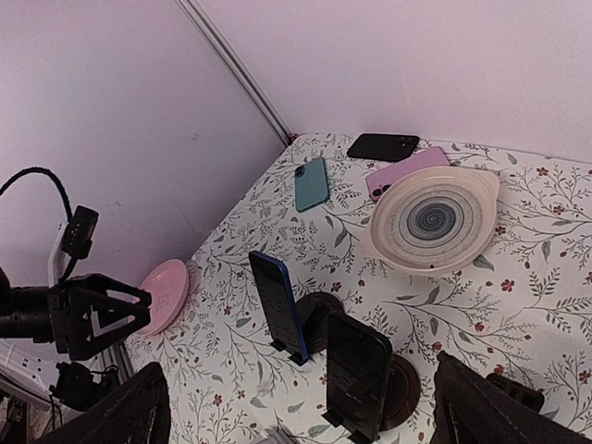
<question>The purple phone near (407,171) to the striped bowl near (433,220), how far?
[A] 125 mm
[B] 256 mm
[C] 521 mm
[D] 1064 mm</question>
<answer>A</answer>
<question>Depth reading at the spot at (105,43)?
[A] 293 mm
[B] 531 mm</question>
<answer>B</answer>
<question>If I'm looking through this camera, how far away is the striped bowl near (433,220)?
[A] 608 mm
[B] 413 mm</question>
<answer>B</answer>
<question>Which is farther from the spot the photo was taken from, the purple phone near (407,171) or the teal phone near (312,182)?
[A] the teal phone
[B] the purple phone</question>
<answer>A</answer>
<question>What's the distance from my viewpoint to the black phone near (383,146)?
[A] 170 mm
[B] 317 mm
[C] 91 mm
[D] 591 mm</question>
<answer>D</answer>
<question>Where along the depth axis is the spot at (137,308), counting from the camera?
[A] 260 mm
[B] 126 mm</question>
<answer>A</answer>
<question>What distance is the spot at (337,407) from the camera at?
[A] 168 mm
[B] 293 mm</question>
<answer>B</answer>
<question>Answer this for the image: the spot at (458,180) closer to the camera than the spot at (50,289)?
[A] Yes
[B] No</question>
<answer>B</answer>
